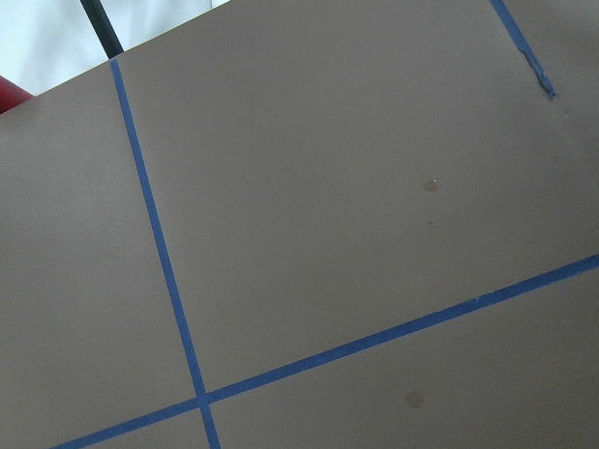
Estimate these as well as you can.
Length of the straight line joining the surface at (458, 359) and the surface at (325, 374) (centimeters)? Approximately 11.6cm.
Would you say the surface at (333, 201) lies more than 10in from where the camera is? Yes.
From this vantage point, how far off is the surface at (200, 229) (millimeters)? Approximately 464mm.
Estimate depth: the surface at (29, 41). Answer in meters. Approximately 0.696m.
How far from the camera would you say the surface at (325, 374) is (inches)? Approximately 16.0in.
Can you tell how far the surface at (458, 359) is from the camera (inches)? Approximately 15.2in.
